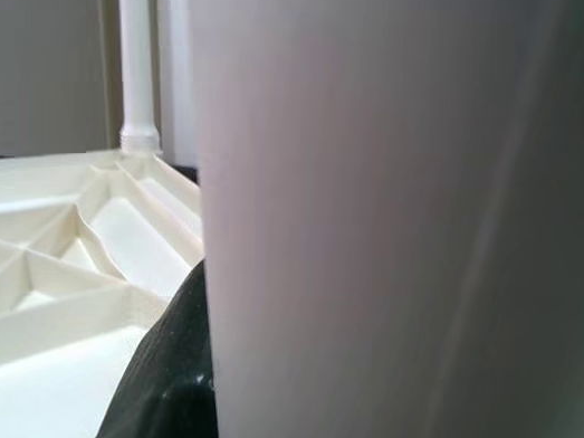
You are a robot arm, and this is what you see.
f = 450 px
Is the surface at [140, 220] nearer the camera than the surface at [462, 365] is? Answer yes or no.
No.
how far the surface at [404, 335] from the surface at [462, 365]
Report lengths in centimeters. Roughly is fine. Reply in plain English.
It's about 1 centimeter.
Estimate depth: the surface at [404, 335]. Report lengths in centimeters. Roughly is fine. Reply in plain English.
About 6 centimeters.
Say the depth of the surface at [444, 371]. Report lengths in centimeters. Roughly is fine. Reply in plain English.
Depth: 6 centimeters.
